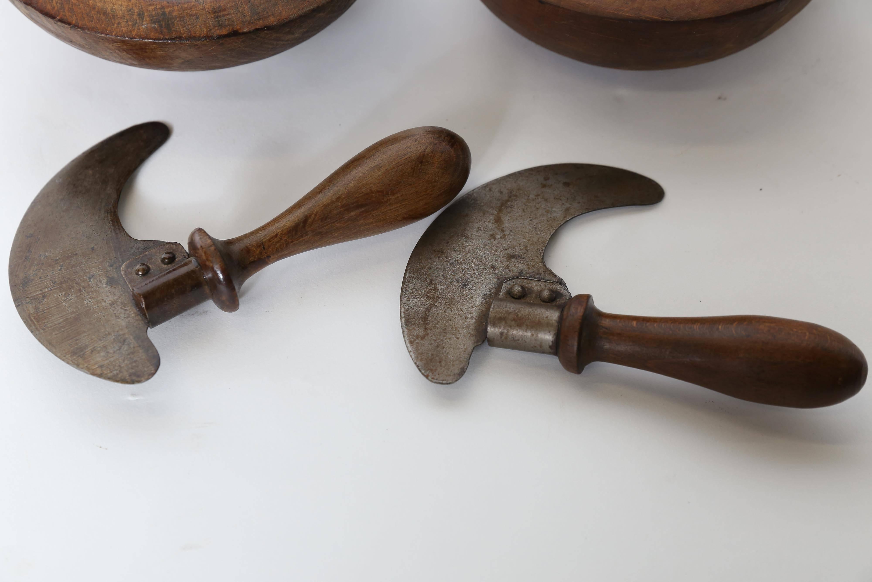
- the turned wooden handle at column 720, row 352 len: 12.1 centimetres.
